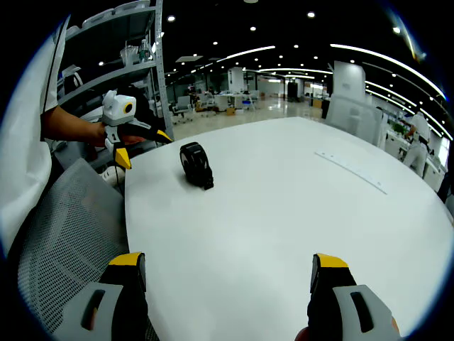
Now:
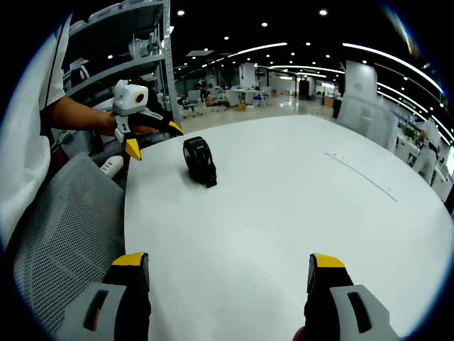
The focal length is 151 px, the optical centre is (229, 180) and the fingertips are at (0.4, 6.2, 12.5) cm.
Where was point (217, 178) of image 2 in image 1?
[214, 180]
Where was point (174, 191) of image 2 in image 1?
[171, 195]
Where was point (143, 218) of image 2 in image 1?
[142, 222]
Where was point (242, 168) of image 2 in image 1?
[236, 171]
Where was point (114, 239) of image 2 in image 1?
[116, 245]
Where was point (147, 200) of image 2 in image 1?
[145, 204]
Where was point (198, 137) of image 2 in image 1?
[195, 142]
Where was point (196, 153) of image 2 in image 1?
[193, 157]
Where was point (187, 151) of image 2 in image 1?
[184, 156]
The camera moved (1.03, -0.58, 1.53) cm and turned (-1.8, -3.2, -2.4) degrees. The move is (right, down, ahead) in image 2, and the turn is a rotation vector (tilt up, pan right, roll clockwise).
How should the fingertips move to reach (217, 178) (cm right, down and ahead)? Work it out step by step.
In image 1: (214, 180)
Lens distortion: small
Corrected for the turn = (214, 180) rotated by (1.8, 3.2, 2.4) degrees = (223, 175)
Shift in x = 223 - 217 = 6 px, too small to triangulate
Depth: about 32.1 cm
Right of the camera = (x - centre x) * depth / focal length = (217 - 229) * 32.1 / 151 = -2.6 cm
Down from the camera = (y - centre y) * depth / focal length = (178 - 180) * 32.1 / 151 = -0.4 cm
Offset = (right, down, depth) - fingertips = (-2.6, -0.4, 32.1) - (0.4, 6.2, 12.5) = (-3.0, -6.6, 19.6) cm
Between the fingers? no
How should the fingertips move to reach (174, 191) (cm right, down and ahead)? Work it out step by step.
In image 1: (171, 195)
Lens distortion: small
Corrected for the turn = (171, 195) rotated by (1.8, 3.2, 2.4) degrees = (180, 188)
Shift in x = 180 - 174 = 6 px, too small to triangulate
Depth: about 29.6 cm
Right of the camera: about -11.4 cm
Down from the camera: about 2.3 cm
Offset = (right, down, depth) - fingertips = (-11.4, 2.3, 29.6) - (0.4, 6.2, 12.5) = (-11.8, -3.9, 17.1) cm
Between the fingers? no
